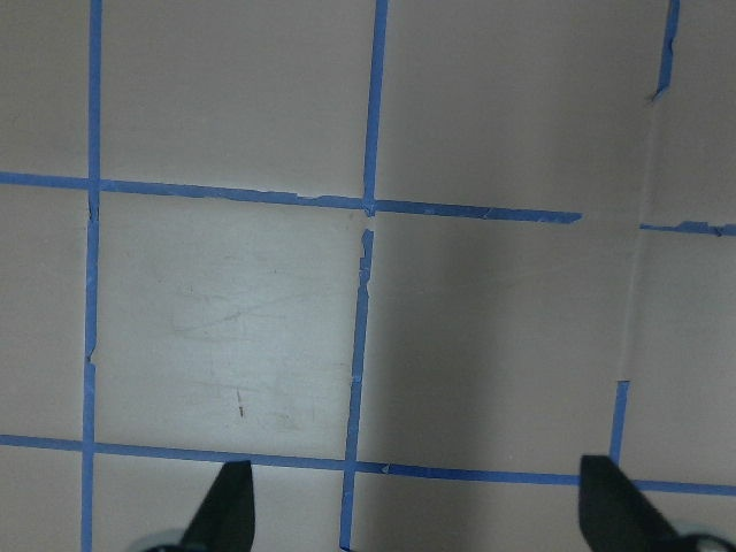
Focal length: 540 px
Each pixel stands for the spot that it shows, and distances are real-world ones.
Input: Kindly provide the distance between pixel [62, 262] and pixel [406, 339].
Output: 0.307 metres.
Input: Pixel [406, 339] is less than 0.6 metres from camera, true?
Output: Yes.
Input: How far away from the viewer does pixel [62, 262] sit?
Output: 0.466 metres.
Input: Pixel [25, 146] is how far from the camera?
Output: 0.454 metres.
